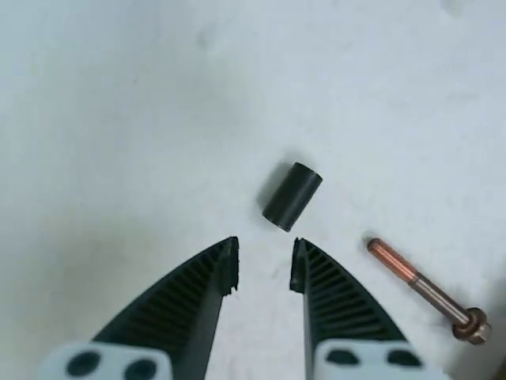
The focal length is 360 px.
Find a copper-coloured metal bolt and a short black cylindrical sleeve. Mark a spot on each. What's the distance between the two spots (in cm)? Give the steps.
Copper-coloured metal bolt: pixel (428, 289), depth ≈ 19.0 cm
Short black cylindrical sleeve: pixel (292, 197), depth ≈ 18.7 cm
Difference across the image ≈ 8.7 cm
Depth difference = 19.0 − 18.7 = 0.3 cm
Total distance = √(difference across the image² + depth difference²) = √(8.7² + 0.3²) = 8.7 cm
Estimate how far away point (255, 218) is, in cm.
19.8
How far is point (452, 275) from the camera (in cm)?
20.2
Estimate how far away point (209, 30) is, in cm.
19.6
